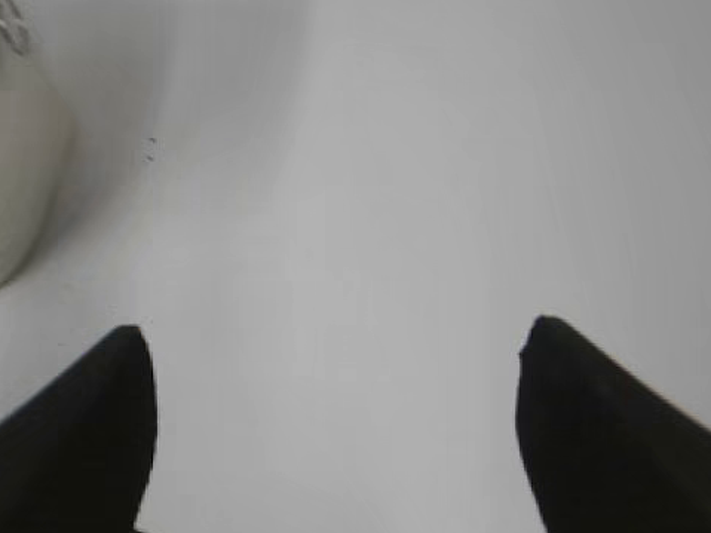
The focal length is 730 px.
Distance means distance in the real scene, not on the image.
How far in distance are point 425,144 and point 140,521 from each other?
9.07 inches

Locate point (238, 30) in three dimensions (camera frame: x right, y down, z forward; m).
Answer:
(-0.069, -0.140, 0.425)

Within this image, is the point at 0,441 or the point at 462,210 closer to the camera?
the point at 0,441

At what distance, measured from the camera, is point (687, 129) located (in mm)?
379

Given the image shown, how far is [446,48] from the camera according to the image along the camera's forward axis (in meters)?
0.41

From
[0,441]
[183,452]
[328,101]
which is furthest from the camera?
[328,101]

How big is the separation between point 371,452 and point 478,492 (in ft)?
0.16

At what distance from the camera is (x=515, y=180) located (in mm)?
377

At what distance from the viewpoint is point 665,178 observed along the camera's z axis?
0.37 metres

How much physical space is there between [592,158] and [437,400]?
150 mm

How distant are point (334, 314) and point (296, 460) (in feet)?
0.23

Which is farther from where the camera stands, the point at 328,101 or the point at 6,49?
the point at 328,101

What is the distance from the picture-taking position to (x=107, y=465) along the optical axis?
0.10 metres

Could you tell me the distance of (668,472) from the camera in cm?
7.8

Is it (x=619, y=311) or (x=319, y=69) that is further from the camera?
(x=319, y=69)

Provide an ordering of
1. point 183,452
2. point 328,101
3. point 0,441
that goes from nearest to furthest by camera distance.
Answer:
point 0,441 → point 183,452 → point 328,101

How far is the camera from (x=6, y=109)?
13.46 inches

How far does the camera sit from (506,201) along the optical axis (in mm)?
373

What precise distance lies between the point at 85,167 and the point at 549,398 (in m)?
0.35

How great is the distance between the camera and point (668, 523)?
0.07 metres

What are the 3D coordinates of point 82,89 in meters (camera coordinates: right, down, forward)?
(-0.159, -0.103, 0.419)

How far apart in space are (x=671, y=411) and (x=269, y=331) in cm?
27.9

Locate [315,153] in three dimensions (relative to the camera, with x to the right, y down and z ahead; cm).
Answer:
(-2.2, -6.1, 39.2)
